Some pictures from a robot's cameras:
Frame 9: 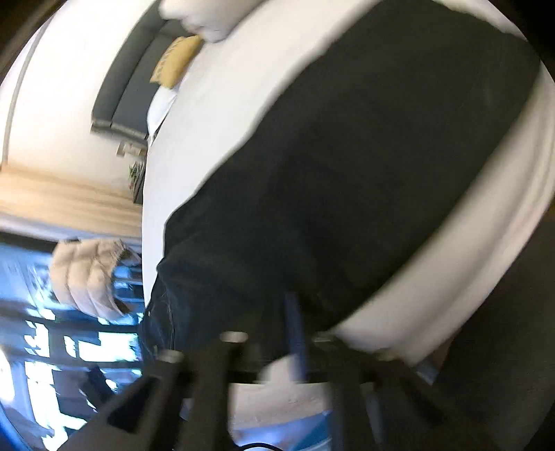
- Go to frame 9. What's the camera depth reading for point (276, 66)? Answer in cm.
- About 26 cm from the camera.
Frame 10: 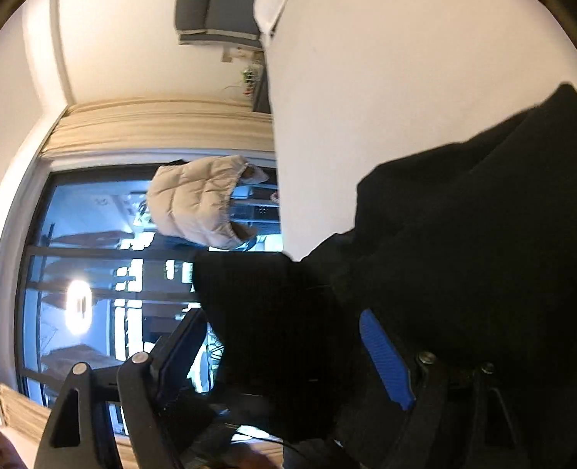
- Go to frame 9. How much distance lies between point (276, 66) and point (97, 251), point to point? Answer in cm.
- ~140 cm
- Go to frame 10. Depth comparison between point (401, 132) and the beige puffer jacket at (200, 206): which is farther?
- The beige puffer jacket at (200, 206) is the farther one.
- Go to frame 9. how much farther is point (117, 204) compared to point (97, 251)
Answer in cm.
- by 55 cm
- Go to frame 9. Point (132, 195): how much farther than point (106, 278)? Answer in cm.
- Looks like 83 cm.
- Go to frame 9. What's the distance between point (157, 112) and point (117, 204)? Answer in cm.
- 95 cm or so.
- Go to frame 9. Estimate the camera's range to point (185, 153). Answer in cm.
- I'd say 50 cm.
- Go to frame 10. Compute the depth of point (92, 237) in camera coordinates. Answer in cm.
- 195 cm or so.
